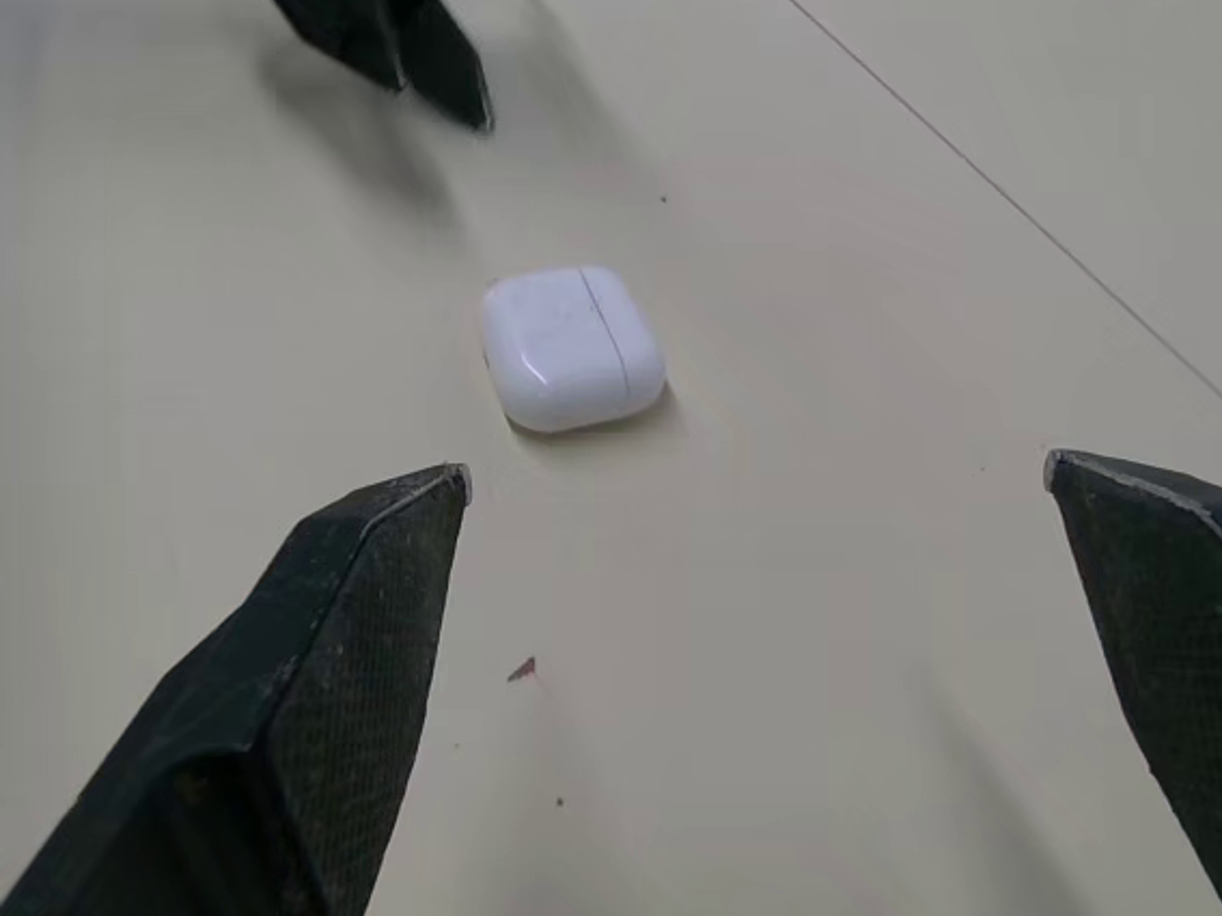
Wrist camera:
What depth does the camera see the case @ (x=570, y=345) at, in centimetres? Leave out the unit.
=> 22.6
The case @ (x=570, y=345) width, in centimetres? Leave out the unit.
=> 4.5
